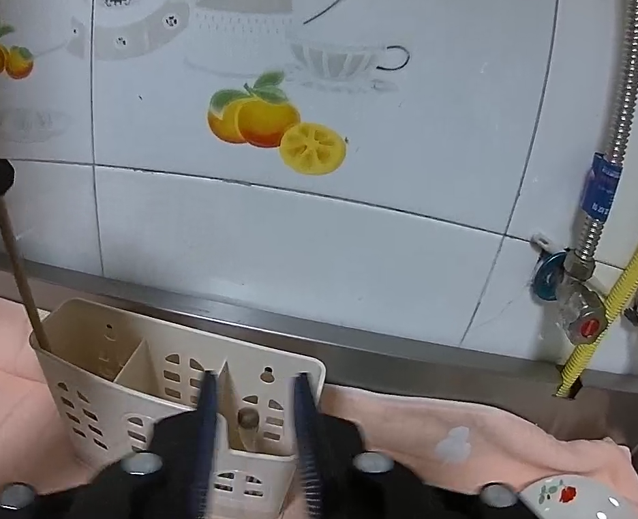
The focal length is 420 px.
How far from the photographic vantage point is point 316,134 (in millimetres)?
282

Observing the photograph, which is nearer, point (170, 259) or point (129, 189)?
point (129, 189)

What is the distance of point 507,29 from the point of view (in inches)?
9.17

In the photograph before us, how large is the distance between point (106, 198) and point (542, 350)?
0.412 metres

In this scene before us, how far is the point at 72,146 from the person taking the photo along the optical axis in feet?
0.970

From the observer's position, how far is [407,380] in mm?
344

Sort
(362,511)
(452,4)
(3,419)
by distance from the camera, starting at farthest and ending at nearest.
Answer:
(3,419), (452,4), (362,511)

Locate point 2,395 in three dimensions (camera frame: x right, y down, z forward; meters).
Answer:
(-0.319, 0.140, 0.323)

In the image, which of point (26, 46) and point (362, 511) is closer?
point (362, 511)

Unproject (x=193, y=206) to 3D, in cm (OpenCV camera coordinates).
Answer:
(-9.6, -4.2, 31.5)

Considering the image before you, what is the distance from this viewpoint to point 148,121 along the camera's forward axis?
0.284 meters

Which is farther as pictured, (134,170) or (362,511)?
(134,170)

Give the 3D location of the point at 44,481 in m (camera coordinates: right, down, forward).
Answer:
(-0.227, 0.191, 0.264)

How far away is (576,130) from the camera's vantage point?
257 millimetres

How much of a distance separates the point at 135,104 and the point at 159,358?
0.633ft

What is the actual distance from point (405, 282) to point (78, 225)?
0.287 metres

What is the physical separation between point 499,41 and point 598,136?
4.07 inches

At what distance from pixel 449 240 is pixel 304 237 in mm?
111

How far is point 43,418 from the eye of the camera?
318 mm

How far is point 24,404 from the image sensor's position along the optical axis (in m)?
0.324

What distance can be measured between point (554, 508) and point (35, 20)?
0.638 m

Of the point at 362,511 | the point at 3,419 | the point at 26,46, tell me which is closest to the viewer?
the point at 362,511

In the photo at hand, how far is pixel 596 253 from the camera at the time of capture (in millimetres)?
296
